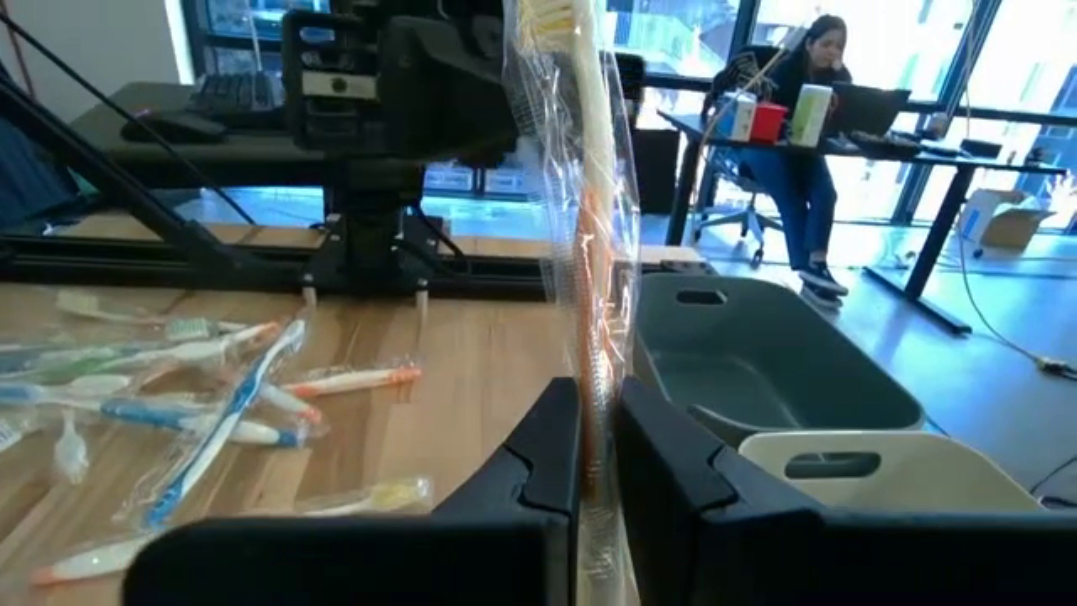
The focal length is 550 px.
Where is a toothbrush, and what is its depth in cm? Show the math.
Location: (290, 339)
Opposite edges: (147, 526), (302, 321)
Size in the image = √((302 − 147)² + (526 − 321)²) = 257 px
Actual size ≈ 17.3 cm
Depth = focal length × actual size / size in the image = 550 × 17.3 / 257 = 37.0 cm
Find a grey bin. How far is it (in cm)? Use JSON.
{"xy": [746, 359], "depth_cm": 48.2}
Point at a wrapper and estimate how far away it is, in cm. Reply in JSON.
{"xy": [603, 216], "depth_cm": 10.5}
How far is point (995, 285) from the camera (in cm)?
316.7
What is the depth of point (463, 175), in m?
3.779
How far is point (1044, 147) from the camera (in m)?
3.713
